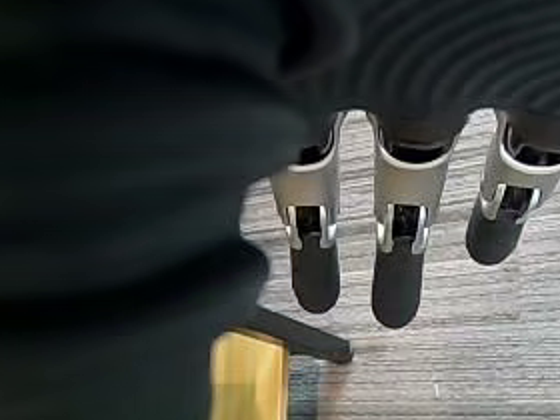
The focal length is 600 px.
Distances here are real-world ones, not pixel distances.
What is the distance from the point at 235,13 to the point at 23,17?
0.01 m

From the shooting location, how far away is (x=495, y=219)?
0.531 ft

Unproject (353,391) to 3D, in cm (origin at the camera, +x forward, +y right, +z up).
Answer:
(62.5, 7.7, -19.3)

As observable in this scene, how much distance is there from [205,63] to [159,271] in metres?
0.02

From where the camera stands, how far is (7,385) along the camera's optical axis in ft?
0.16

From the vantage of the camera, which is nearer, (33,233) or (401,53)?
(33,233)

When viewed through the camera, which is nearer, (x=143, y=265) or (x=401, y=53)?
(x=143, y=265)

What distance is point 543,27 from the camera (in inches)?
2.76

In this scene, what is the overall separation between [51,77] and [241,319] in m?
0.03

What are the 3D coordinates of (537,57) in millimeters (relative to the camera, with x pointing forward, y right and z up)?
(75, 31, 18)

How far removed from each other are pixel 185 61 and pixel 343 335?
2.056 feet

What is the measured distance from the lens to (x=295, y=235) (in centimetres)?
14.7

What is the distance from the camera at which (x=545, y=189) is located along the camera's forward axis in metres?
0.14

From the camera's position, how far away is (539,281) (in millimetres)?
557

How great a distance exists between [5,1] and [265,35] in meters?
0.02

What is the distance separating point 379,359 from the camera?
0.62 m

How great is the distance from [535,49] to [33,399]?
65 mm

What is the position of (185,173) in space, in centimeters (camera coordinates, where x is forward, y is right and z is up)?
(5.1, -0.7, 0.3)

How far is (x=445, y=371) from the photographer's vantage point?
0.58 metres

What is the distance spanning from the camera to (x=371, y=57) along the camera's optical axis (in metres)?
0.07
